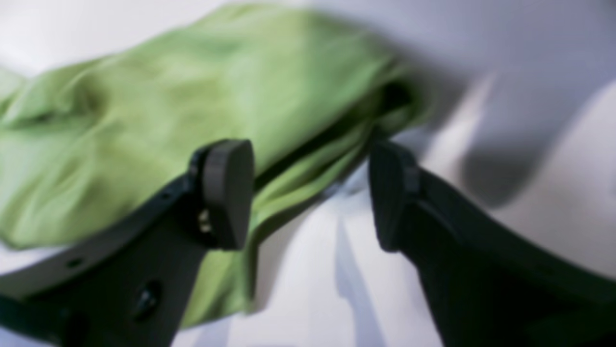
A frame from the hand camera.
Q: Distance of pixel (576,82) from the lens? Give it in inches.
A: About 6.0 inches.
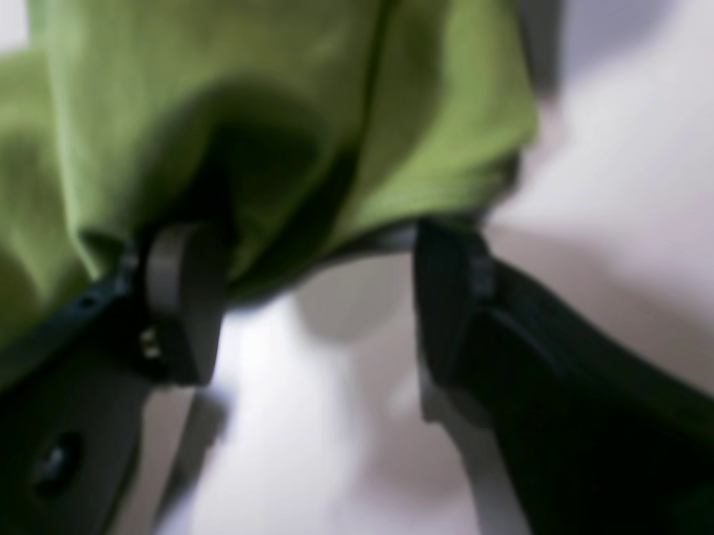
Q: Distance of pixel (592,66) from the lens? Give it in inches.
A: About 4.5 inches.
